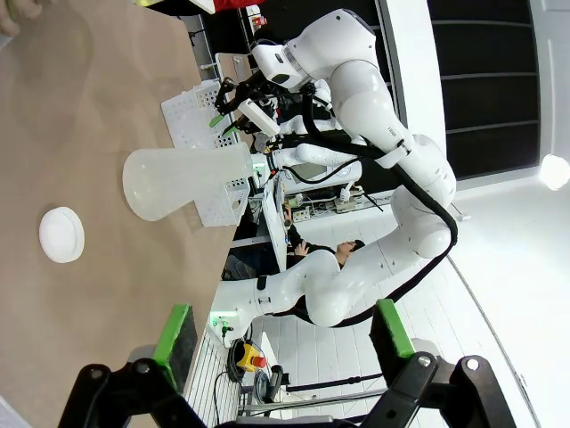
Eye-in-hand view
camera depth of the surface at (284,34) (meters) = 3.82
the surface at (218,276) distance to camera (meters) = 0.68
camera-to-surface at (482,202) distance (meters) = 4.30
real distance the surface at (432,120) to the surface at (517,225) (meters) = 1.92
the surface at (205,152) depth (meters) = 0.40
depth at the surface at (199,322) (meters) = 0.54
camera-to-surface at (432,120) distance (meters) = 4.11
